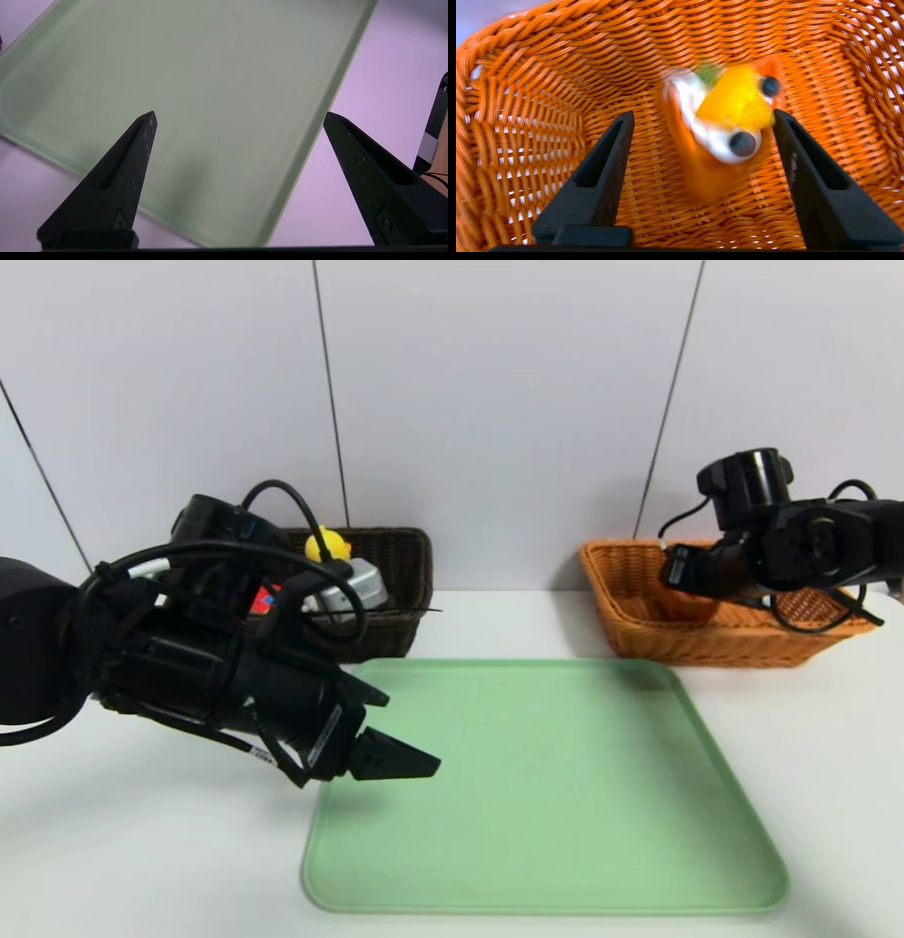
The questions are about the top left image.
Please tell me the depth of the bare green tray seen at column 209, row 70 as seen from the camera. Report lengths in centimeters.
About 23.1 cm
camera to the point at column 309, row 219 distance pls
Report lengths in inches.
About 9.2 in
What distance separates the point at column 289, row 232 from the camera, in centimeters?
About 22.6 cm
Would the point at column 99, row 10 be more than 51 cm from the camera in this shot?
No
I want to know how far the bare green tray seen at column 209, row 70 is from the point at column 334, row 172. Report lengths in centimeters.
About 17.5 cm
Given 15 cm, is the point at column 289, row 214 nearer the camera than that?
No
